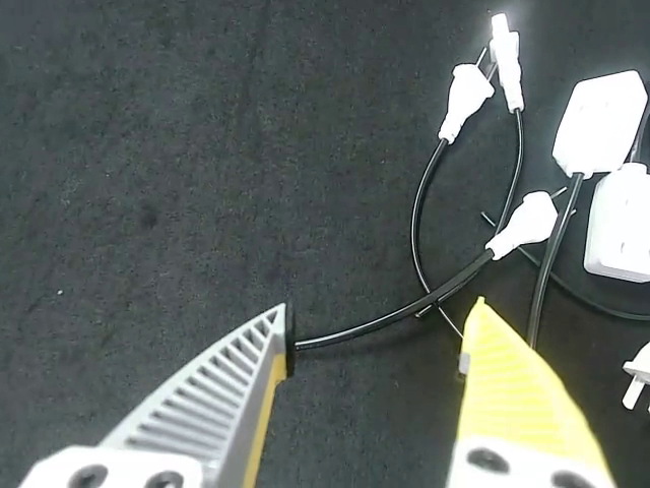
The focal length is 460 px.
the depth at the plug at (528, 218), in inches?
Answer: about 9 inches
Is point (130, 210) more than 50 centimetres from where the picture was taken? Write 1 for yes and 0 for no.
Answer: 0
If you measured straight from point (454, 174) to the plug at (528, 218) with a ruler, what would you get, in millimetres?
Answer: about 41 millimetres
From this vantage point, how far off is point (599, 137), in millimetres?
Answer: about 221 millimetres
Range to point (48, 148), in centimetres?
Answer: about 24 centimetres
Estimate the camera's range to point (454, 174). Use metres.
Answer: about 0.24 metres
